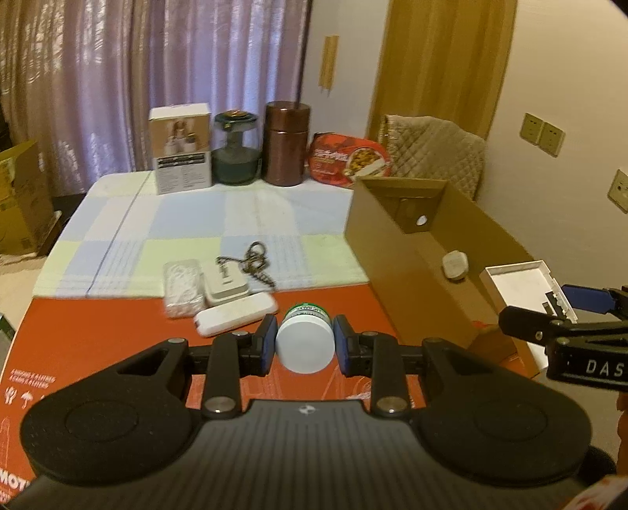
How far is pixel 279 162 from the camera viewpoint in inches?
25.93

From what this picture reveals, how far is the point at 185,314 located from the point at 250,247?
147mm

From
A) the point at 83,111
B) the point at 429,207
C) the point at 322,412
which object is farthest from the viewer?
the point at 83,111

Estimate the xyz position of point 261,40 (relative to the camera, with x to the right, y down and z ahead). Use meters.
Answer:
(-0.219, -1.005, 1.137)

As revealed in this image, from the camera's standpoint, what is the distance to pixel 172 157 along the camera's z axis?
563mm

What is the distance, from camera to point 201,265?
45.3cm

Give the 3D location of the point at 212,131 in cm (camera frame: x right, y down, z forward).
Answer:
(-20.9, -26.1, 58.9)

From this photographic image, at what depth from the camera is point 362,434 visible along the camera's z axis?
0.168 feet

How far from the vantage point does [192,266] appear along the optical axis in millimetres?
409

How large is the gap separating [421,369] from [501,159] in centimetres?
103.6

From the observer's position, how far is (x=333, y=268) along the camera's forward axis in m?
0.486

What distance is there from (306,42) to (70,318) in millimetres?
1453

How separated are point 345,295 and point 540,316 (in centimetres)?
33.1

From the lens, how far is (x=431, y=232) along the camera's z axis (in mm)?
599

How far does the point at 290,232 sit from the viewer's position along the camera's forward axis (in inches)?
21.69

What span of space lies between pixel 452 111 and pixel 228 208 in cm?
74.1

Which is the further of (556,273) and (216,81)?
(216,81)

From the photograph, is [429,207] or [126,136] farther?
[126,136]

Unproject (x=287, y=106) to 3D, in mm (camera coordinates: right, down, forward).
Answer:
(-44, -324, 606)

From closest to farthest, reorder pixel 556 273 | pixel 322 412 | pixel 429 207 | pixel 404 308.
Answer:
pixel 322 412
pixel 404 308
pixel 429 207
pixel 556 273

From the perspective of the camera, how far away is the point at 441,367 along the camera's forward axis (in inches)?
2.95

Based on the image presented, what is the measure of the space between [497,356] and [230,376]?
0.388m
